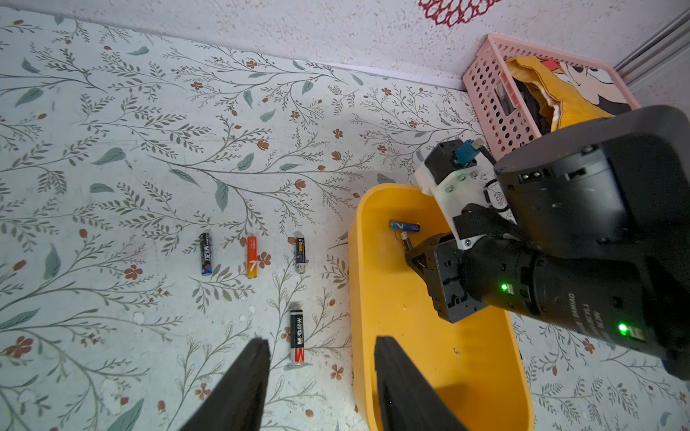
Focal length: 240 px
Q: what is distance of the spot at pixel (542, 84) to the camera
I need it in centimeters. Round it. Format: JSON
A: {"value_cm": 39}
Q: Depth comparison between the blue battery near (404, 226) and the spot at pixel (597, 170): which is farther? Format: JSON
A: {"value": "blue battery near (404, 226)"}
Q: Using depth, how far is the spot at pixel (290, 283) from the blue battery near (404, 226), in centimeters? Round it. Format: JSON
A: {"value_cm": 16}
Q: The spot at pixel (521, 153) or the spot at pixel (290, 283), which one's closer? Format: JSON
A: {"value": "spot at pixel (521, 153)"}
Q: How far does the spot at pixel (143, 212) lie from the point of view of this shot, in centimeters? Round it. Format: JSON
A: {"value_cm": 26}
